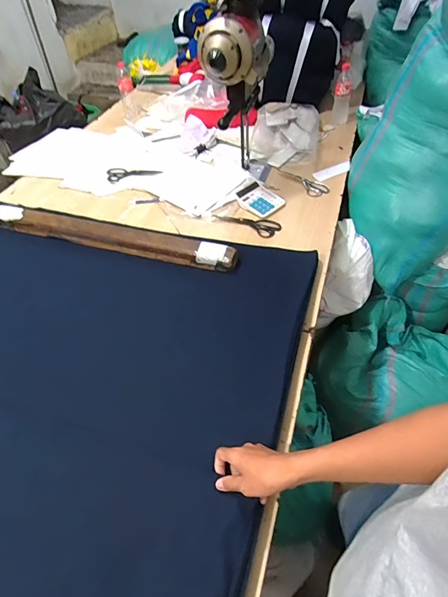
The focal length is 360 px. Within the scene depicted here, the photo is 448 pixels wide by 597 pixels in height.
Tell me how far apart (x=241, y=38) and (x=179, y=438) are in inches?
37.07

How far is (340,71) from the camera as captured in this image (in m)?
1.425

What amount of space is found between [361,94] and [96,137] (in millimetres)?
1237

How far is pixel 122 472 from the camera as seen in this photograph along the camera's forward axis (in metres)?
0.630

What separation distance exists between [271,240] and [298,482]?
0.691 m

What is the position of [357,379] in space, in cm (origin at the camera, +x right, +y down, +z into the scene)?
(46.7, 28.4, 125.2)

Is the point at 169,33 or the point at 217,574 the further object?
the point at 169,33

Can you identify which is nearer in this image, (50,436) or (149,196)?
(50,436)

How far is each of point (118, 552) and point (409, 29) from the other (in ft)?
7.325

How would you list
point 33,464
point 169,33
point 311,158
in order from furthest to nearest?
1. point 169,33
2. point 311,158
3. point 33,464

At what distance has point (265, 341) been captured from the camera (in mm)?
840

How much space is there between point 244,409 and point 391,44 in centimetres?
189.9

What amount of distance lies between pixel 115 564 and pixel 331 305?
87.5 cm

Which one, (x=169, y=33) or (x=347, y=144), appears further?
(x=169, y=33)

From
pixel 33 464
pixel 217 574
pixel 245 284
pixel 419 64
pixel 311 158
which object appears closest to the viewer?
pixel 217 574

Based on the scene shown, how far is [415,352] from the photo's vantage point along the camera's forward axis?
132.8cm

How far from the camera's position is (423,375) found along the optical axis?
127.1 cm

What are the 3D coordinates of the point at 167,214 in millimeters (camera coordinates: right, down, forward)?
(-186, -276, 1174)

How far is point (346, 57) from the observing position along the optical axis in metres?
1.465

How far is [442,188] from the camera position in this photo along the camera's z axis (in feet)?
3.384

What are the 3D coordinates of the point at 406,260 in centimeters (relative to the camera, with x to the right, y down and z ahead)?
(58.2, -12.0, 114.5)

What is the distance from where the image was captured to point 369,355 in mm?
1256

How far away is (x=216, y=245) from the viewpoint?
95.8cm
